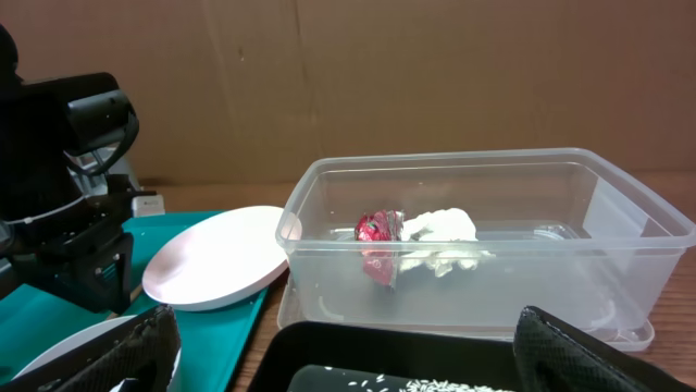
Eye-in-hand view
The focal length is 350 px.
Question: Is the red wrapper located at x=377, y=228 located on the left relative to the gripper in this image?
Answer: no

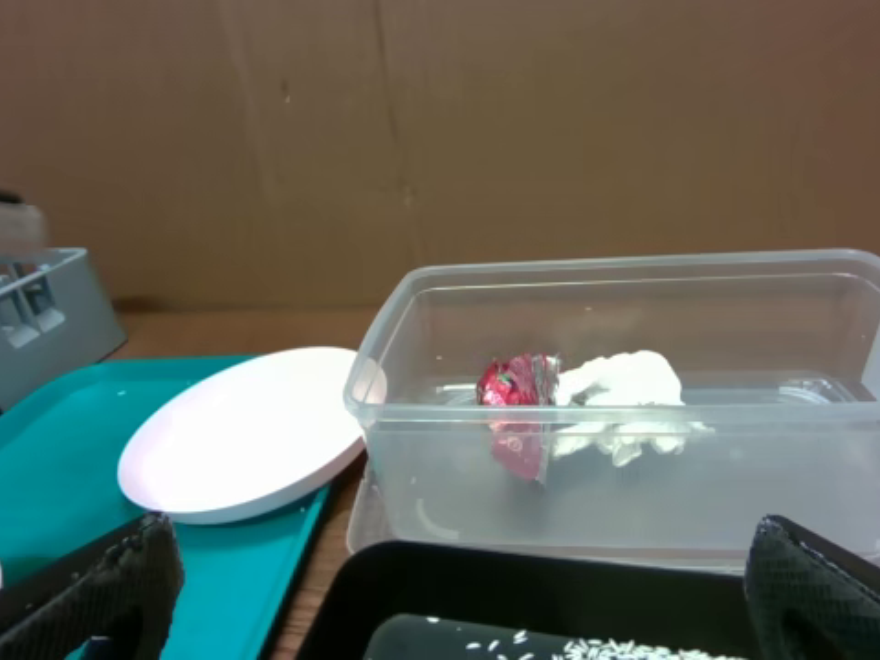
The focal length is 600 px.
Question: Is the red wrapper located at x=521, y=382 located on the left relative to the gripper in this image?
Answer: no

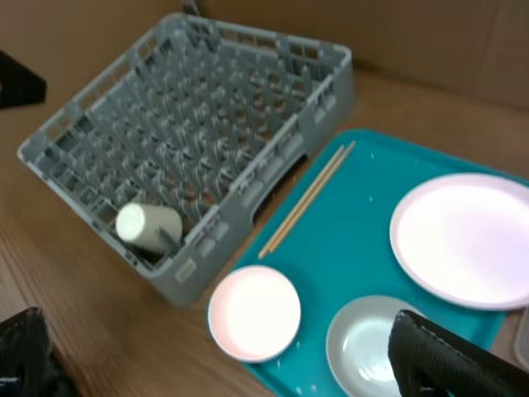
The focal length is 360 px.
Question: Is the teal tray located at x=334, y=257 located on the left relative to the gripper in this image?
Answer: no

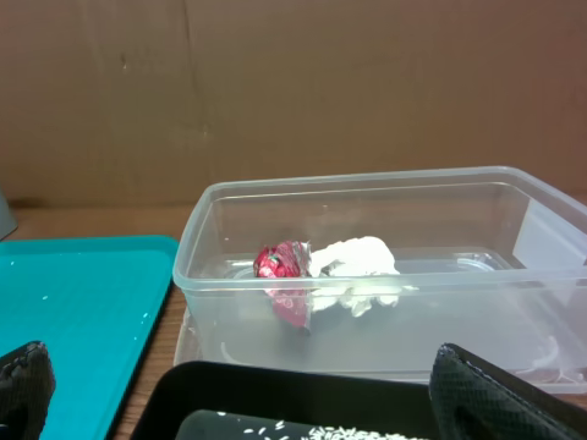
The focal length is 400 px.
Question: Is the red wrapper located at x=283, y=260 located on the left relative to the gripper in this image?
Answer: no

